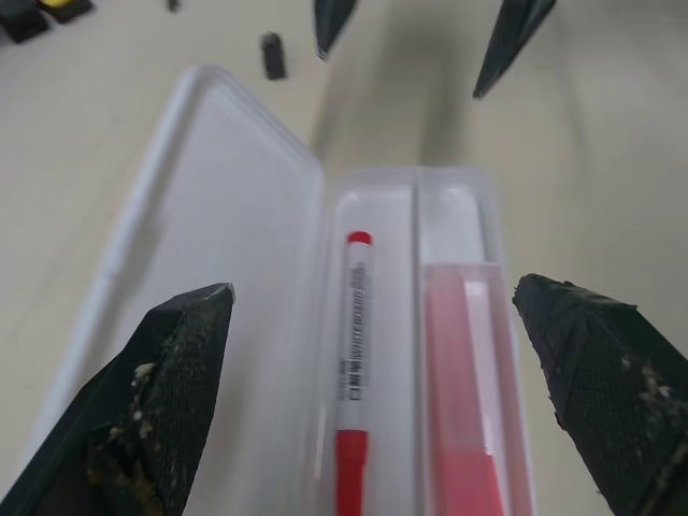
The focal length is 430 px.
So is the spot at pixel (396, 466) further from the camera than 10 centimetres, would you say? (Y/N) Y
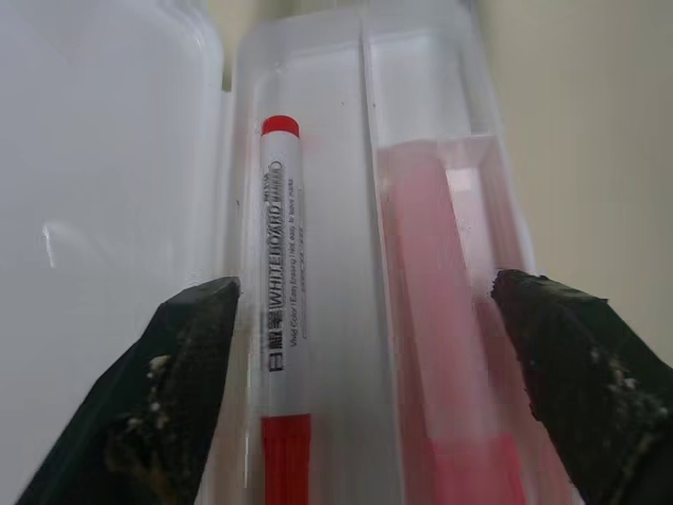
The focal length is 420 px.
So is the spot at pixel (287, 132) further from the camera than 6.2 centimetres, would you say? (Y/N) Y
